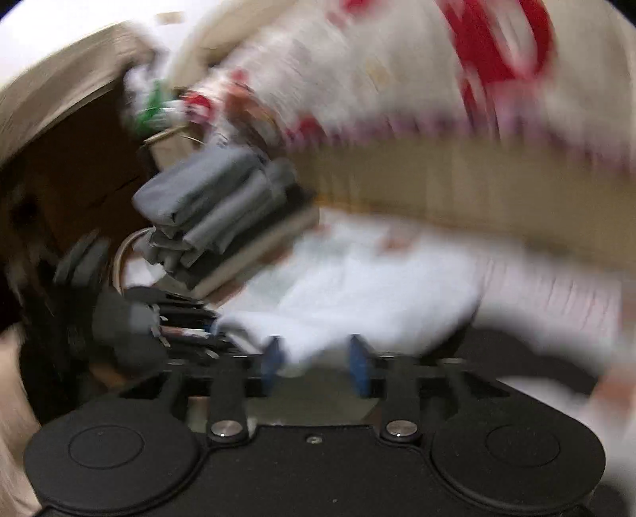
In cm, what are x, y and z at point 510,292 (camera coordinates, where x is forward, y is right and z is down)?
(30.3, 23.0, 2.0)

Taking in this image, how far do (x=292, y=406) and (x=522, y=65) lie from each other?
506mm

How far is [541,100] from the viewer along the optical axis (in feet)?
0.819

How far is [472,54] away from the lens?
0.955 ft

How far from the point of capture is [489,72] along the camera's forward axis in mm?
290

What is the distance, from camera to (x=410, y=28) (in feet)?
1.112

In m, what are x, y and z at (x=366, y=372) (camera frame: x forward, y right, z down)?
(0.091, 0.015, 0.031)

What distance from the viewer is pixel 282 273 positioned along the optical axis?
497mm

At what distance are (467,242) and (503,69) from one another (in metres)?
0.273

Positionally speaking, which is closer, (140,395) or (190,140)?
(140,395)

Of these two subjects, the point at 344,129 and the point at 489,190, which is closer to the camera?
the point at 489,190

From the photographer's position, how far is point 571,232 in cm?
32.4

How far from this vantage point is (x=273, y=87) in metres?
0.680

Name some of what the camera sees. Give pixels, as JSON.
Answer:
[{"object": "white garment", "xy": [357, 286]}]

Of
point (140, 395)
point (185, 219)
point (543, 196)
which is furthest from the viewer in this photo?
point (185, 219)

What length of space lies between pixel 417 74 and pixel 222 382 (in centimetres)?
51.1

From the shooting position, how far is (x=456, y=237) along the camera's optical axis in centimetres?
43.4

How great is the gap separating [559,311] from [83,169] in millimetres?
1037
